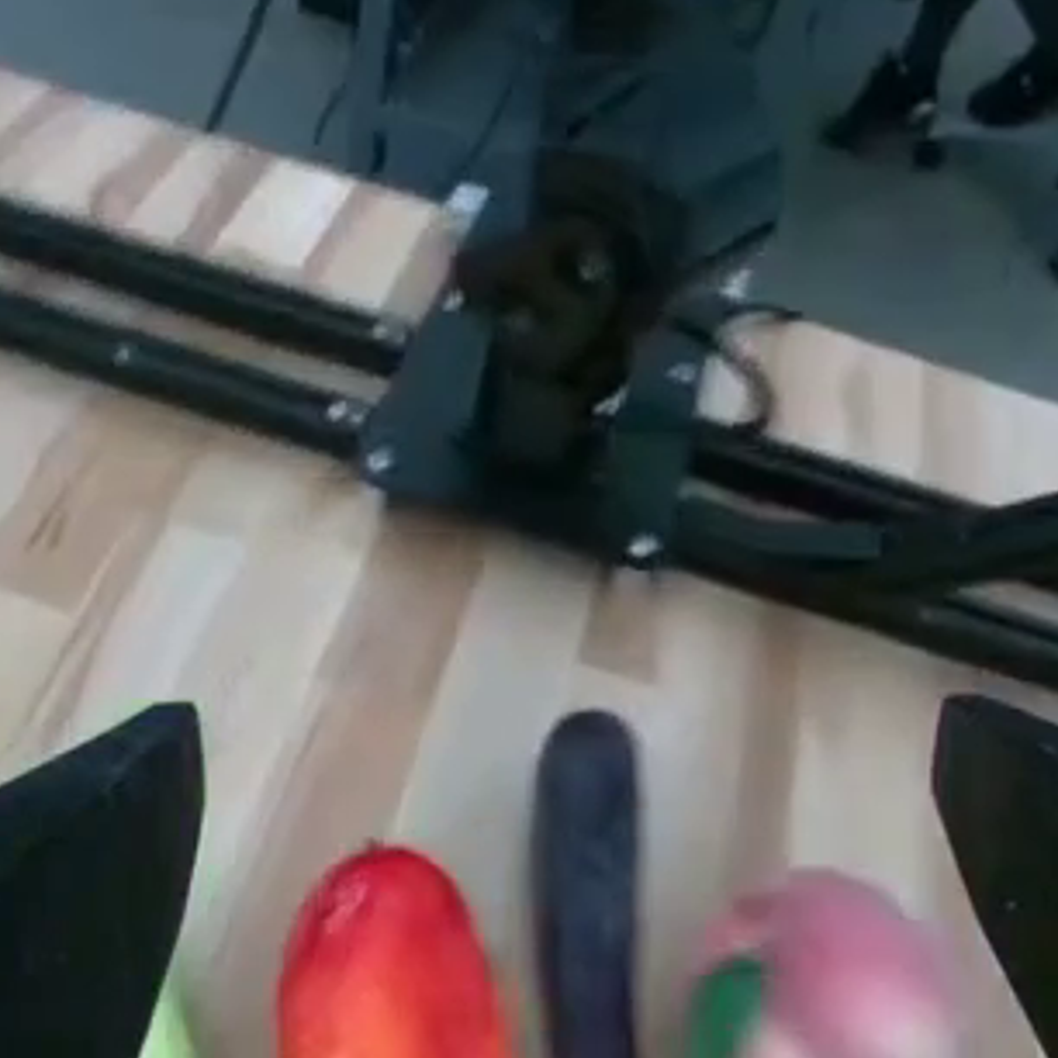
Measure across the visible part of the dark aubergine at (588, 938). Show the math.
Physical size ~ 3.1 cm
Opposite edges: (535, 940), (638, 938)
Size in the image = sqrt((638 - 535)**2 + (940 - 938)**2) = 103 px
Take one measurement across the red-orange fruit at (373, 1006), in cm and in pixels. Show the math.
Physical size ~ 5.8 cm
Opposite edges: (274, 1006), (499, 1006)
Size in the image = 499 - 274 = 225 px
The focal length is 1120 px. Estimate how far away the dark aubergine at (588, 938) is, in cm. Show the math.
Depth = focal length * physical size / size in the image = 1120 * 3.1 / 103 = 33.7 cm
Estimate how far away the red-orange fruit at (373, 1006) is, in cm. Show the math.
Depth = focal length * physical size / size in the image = 1120 * 5.8 / 225 = 28.9 cm
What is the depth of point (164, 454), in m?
0.46
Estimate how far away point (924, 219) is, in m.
2.26
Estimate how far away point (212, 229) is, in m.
0.55
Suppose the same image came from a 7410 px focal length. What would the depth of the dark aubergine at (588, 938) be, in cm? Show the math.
Depth = focal length * physical size / size in the image = 7410 * 3.1 / 103 = 223.0 cm
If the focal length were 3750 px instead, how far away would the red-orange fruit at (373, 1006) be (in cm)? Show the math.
Depth = focal length * physical size / size in the image = 3750 * 5.8 / 225 = 96.7 cm
